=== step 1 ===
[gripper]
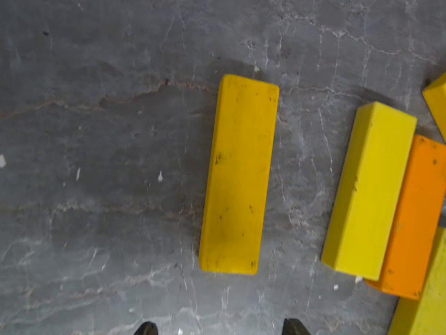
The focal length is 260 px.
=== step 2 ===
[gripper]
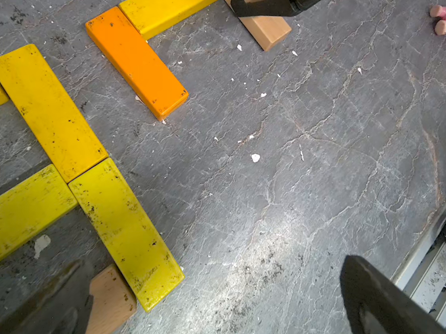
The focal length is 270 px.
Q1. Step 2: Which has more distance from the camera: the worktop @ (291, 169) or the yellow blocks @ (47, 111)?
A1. the worktop

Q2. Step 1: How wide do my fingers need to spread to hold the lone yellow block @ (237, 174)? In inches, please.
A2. 1.2 inches or so.

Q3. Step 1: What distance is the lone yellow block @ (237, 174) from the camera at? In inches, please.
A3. The camera is 5.0 inches from the lone yellow block @ (237, 174).

